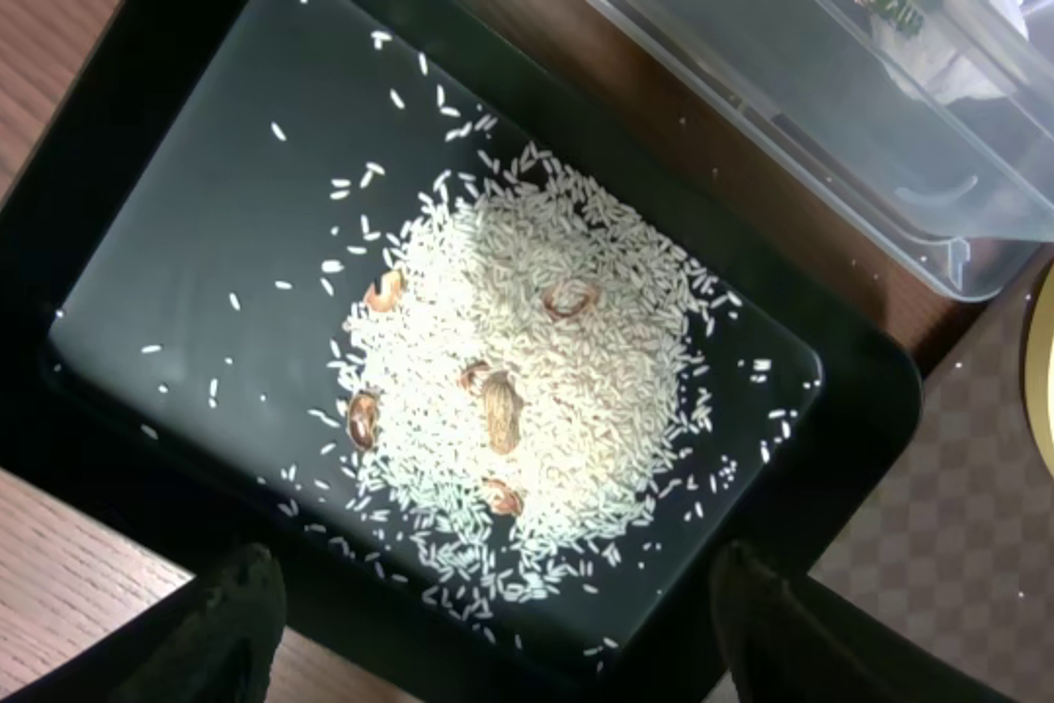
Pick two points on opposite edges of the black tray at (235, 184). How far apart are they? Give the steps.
True span ~ 26.5 cm
Edges: (48, 130), (732, 534)
Span in the image = sqrt((732 - 48)**2 + (534 - 130)**2) = 794 px
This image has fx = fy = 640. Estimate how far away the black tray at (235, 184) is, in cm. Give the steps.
Distance = focal length * true span / span in the image = 640 * 26.5 / 794 = 21.4 cm
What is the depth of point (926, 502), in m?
0.257
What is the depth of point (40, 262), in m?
0.197
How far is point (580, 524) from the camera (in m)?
0.245
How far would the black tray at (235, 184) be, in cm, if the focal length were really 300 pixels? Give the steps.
Distance = focal length * true span / span in the image = 300 * 26.5 / 794 = 10.0 cm
